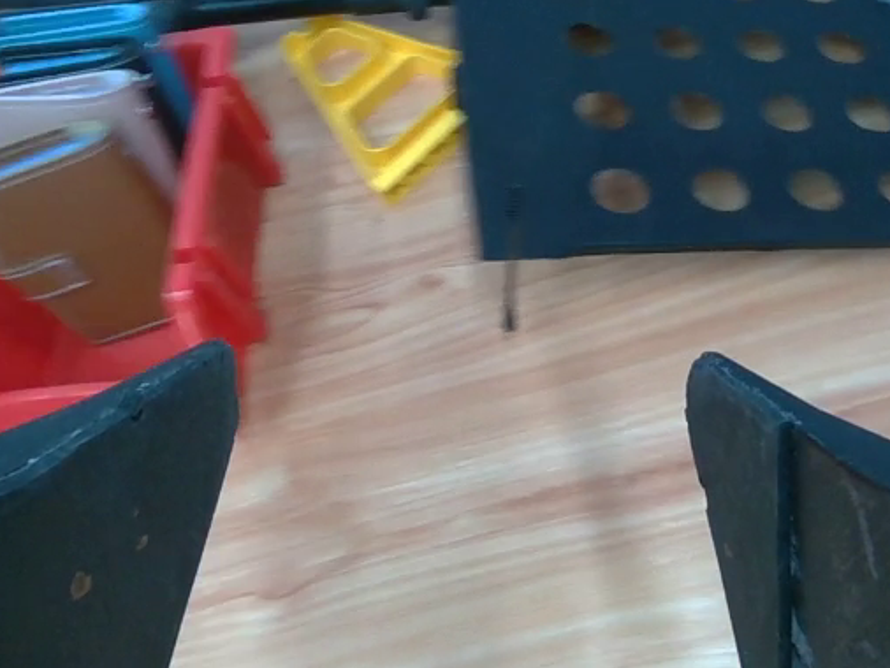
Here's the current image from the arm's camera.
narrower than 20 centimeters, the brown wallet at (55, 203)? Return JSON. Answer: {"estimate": true}
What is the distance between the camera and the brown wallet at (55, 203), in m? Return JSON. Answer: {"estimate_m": 0.300}
